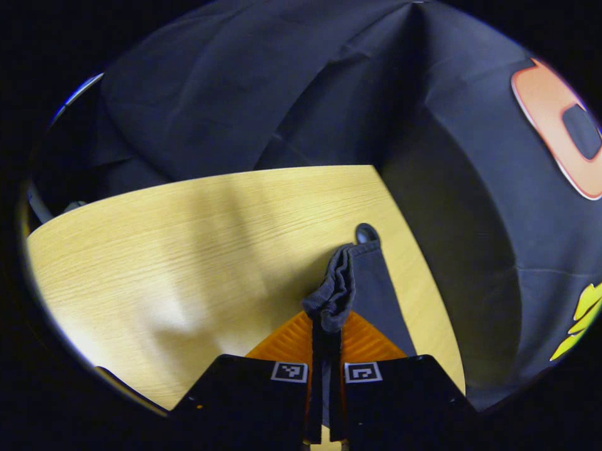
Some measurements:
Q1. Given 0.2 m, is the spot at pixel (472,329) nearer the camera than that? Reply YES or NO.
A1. NO

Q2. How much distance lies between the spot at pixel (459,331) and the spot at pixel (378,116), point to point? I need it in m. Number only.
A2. 0.592

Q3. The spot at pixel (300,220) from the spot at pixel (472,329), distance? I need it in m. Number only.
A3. 0.464

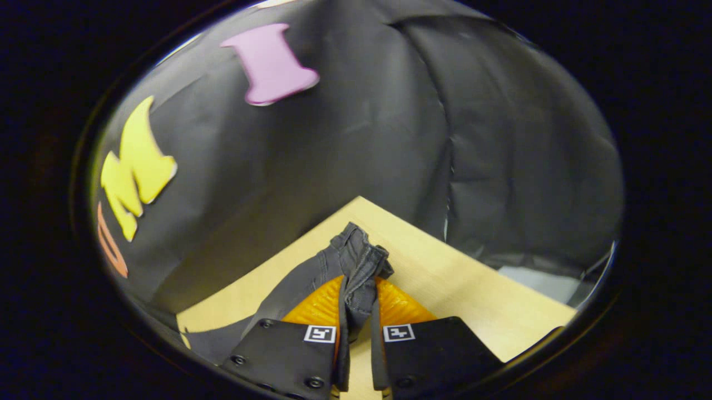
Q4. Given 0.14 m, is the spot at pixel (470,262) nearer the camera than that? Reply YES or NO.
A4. NO

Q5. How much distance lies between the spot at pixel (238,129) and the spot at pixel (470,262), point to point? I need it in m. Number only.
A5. 0.461

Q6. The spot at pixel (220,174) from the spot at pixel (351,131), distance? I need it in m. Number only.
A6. 0.319

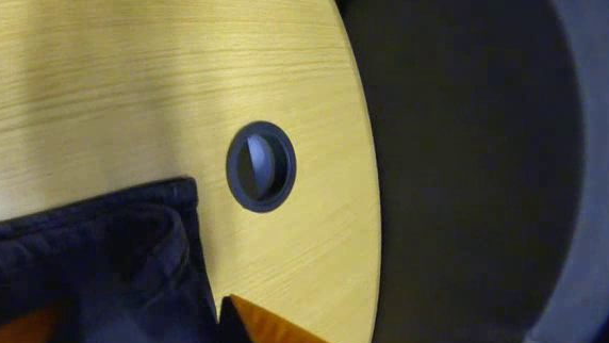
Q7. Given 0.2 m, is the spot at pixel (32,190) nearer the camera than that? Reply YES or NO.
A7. YES

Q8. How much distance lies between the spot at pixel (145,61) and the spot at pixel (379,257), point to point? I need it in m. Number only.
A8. 0.306

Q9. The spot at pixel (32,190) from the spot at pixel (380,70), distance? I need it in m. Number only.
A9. 0.291

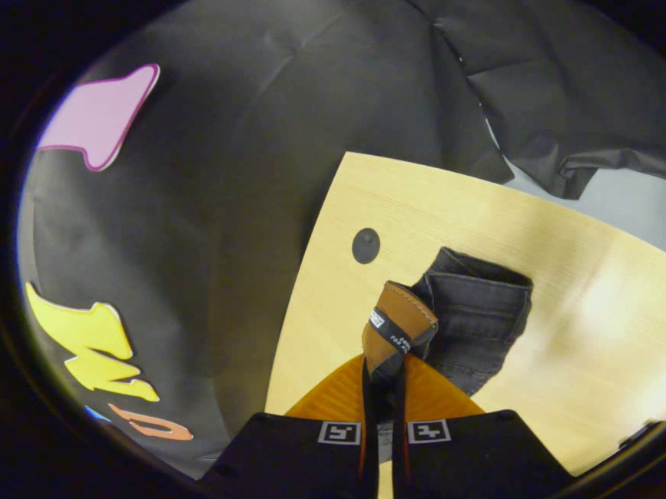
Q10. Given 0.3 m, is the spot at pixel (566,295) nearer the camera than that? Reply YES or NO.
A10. YES

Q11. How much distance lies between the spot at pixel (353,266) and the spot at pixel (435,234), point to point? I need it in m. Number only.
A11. 0.149

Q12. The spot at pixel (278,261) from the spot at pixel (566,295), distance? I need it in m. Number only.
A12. 0.449

